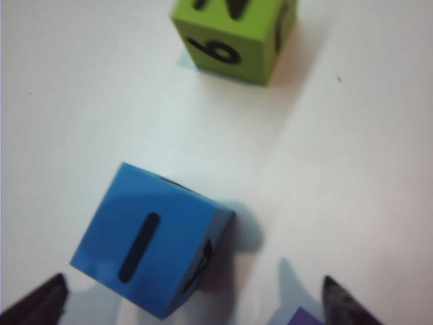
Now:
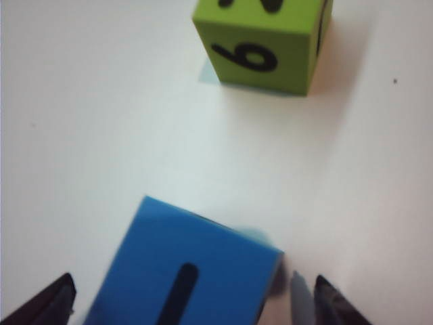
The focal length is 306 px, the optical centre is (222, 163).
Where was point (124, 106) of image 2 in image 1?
[112, 81]
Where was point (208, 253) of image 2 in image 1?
[168, 207]
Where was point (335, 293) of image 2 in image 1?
on the gripper
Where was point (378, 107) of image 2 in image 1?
[323, 102]
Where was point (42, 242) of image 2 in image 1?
[37, 193]
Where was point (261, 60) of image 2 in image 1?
[228, 55]
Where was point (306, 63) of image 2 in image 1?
[263, 62]
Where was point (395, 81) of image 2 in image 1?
[339, 79]
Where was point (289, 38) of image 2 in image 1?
[247, 42]
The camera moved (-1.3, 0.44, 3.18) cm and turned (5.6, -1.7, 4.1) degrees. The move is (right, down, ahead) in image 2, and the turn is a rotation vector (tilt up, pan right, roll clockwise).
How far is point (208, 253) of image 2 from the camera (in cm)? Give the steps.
Match in image 1: (168, 207)
Lens distortion: small
Without the rotation = (168, 207) rotated by (-5.6, 1.7, -4.1) degrees = (181, 241)
Disparity in x = 181 - 208 = -27 px
Pixels from centre = 181 - 222 = -41 px
Depth = (focal length · move right - pixels from centre · move ahead) / disparity = (306 · (-1.3) - (-41) · 3.18) / (-27) = (-397.8 - (-130.38)) / (-27) = -267.42 / (-27) = 9.9 cm
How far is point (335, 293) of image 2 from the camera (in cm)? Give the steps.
Match in image 1: it moves with the camera, so can't triangulate
Depth by eye ≈ 8.8 cm
